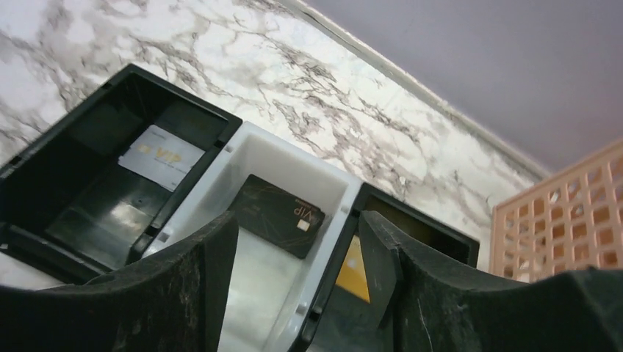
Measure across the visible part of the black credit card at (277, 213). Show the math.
Real size ≈ 5.3 cm
Edges: (264, 238), (288, 193)
Size in pixels = √((288 - 264)² + (238 - 193)²) = 51 px
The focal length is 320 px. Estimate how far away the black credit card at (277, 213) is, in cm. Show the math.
Depth = focal length · real size / size in pixels = 320 · 5.3 / 51 = 33.3 cm
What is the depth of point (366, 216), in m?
0.140
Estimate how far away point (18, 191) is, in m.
0.233
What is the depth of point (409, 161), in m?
0.413
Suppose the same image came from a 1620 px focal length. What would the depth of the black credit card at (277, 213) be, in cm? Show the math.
Depth = focal length · real size / size in pixels = 1620 · 5.3 / 51 = 168.4 cm
